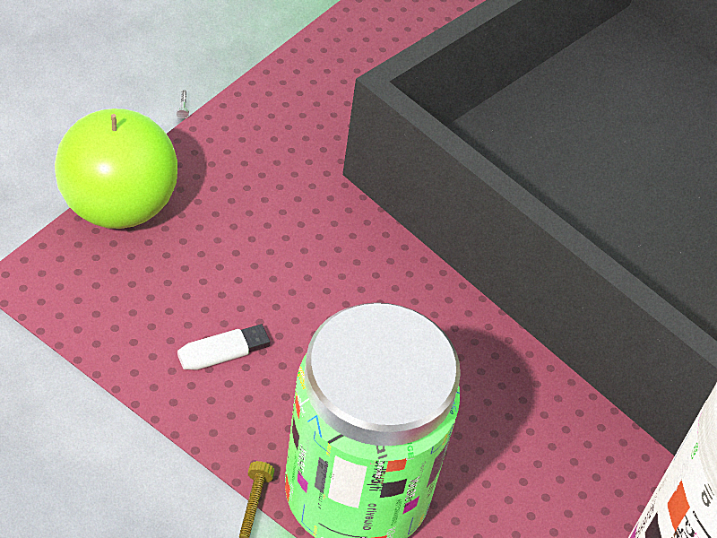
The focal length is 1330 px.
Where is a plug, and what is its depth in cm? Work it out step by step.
Pixel: (223, 347)
Edges: (179, 360), (266, 335)
Apparent size = √((266 − 179)² + (360 − 335)²) = 91 px
Physical size ≈ 4.6 cm
Distance = focal length × physical size / apparent size = 1330 × 4.6 / 91 = 67.2 cm
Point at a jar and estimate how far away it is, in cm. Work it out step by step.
Pixel: (371, 422)
Edges: (292, 413), (451, 432)
Apparent size = √((451 − 292)² + (432 − 413)²) = 160 px
Physical size ≈ 6.7 cm
Distance = focal length × physical size / apparent size = 1330 × 6.7 / 160 = 55.7 cm
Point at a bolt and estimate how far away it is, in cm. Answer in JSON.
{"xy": [258, 477], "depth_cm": 62.3}
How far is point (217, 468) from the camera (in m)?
0.63
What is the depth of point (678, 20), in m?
0.85
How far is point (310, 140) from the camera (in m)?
0.77
